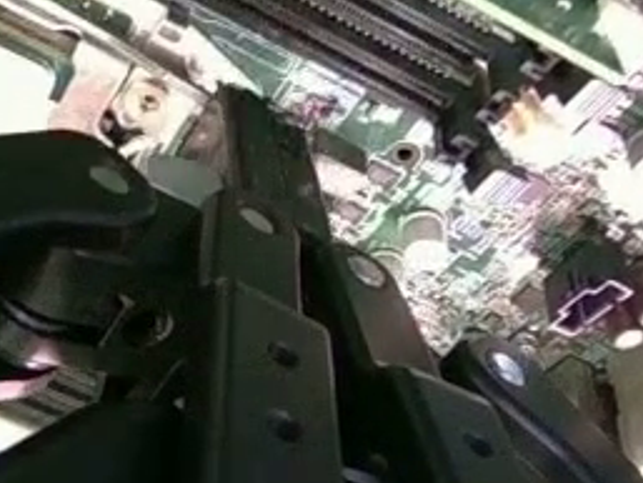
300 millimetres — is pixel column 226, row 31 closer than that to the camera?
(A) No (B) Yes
(B) Yes
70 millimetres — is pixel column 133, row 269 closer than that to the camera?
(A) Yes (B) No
(B) No
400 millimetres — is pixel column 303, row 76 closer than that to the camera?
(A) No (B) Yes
(B) Yes
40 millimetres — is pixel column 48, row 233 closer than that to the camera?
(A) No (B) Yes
(A) No
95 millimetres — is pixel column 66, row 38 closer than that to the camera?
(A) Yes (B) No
(B) No
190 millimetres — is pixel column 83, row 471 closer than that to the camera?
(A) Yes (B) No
(A) Yes
